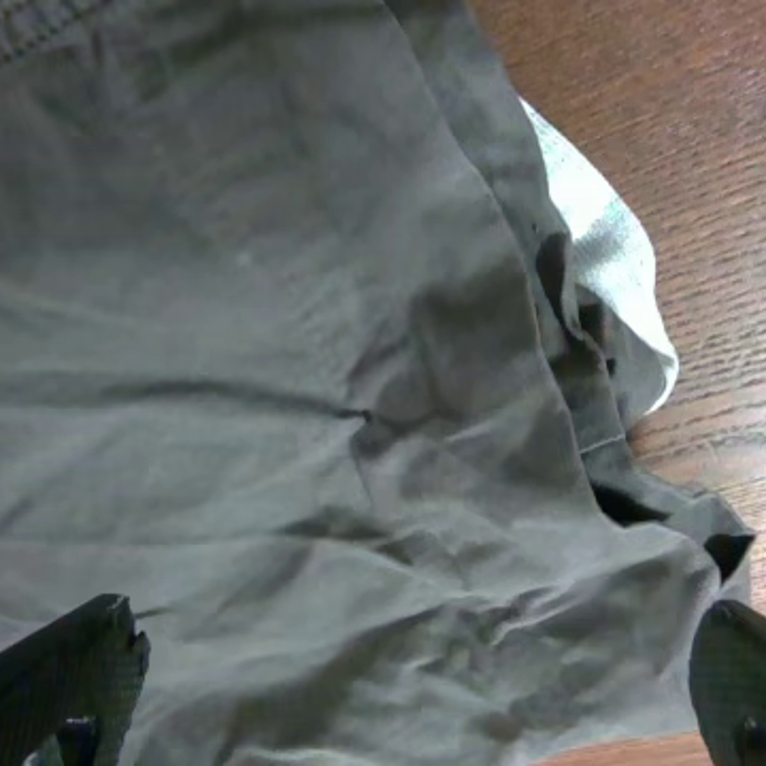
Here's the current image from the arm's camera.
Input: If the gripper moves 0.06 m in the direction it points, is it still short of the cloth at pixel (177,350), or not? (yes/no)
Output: yes
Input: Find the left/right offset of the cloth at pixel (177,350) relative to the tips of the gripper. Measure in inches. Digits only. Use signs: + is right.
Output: -2.6
